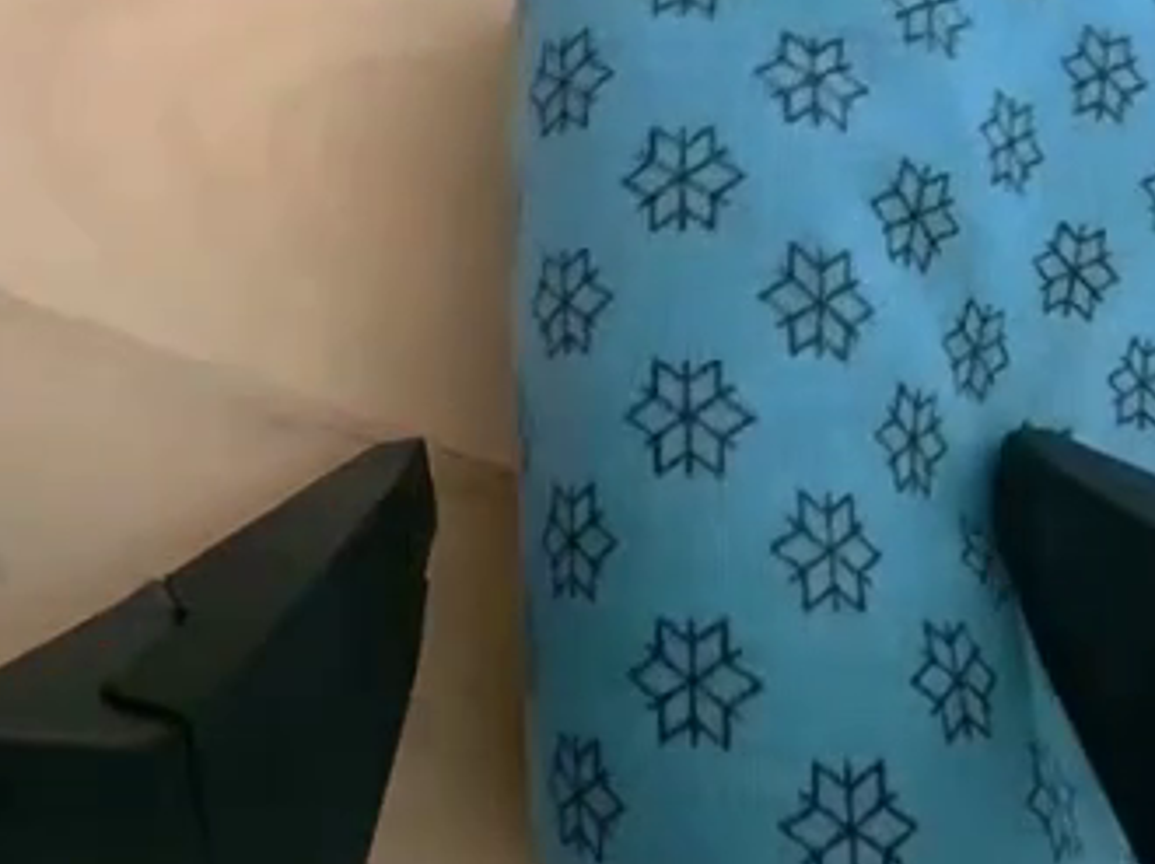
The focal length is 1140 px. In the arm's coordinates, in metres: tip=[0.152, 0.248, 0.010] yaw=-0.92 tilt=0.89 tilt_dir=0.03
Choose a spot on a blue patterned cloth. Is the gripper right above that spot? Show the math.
Blue patterned cloth: at (988, 169)
Where the gripper would land: (716, 471)
Error right in the picture ≈ 0.012 m
Error up in the picture ≈ 0.025 m
Picture right, in the arm's axes = (cos(yaw), sin(yaw)) = (cos(-0.92), sin(-0.92)) = (0.606, -0.796)
Picture up, in the arm's axes = (-sin(yaw), cos(yaw)) = (0.796, 0.606)
Move = error right × picture right + error up × picture up = 0.012 × (0.606, -0.796) + 0.025 × (0.796, 0.606) = (0.027, 0.006) m
Goal = tip + move = (0.152, 0.248) + (0.027, 0.006) = (0.179, 0.254) m
Distance to move = √(0.027² + 0.006²) = 0.028 m
Lined up (within 0.02 m)? 0.028 ≥ 0.02, so no
